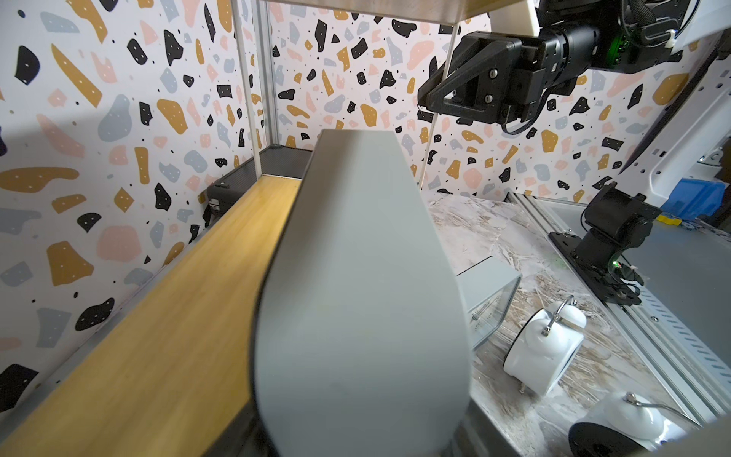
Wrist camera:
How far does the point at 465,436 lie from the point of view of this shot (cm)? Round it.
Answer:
Close to 5 cm.
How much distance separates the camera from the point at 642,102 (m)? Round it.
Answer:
0.63 m or so.
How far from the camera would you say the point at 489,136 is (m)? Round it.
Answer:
Looks like 0.72 m.
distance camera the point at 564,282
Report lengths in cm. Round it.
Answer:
Roughly 48 cm.
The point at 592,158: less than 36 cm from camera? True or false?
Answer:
False
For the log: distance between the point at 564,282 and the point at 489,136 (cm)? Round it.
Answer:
42 cm
